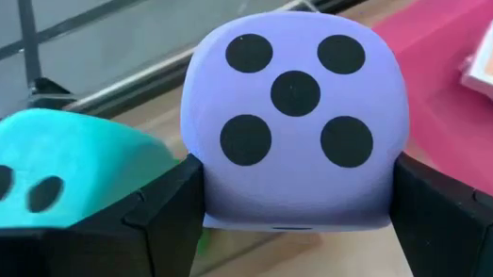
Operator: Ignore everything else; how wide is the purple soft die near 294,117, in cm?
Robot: ~7.5 centimetres
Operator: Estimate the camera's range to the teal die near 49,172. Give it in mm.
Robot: ~145 millimetres
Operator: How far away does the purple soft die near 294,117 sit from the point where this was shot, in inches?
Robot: ~3.9 inches
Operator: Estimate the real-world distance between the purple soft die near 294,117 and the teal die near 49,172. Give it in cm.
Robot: ~12.6 centimetres
